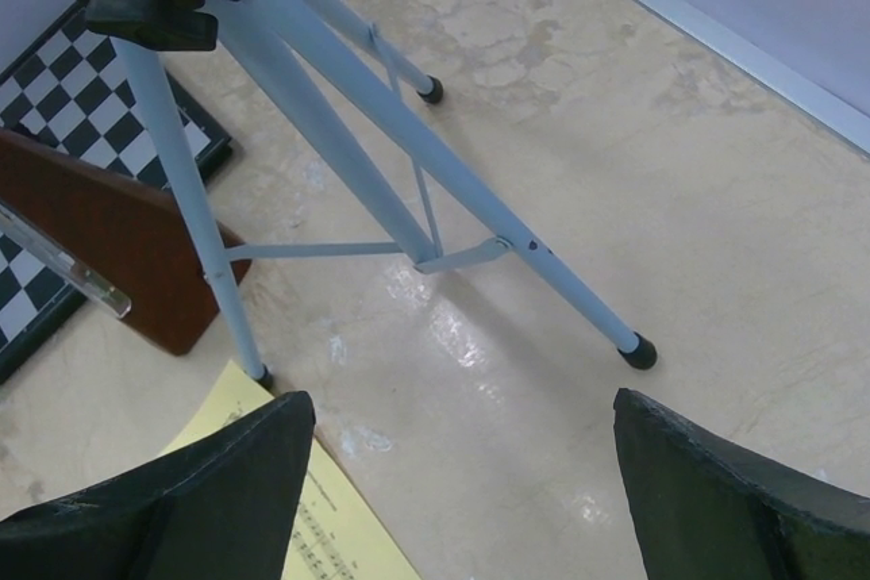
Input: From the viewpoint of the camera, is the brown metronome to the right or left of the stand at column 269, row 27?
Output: left
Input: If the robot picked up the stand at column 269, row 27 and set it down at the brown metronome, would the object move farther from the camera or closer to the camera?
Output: farther
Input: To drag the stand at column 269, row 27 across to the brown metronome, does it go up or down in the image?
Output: down
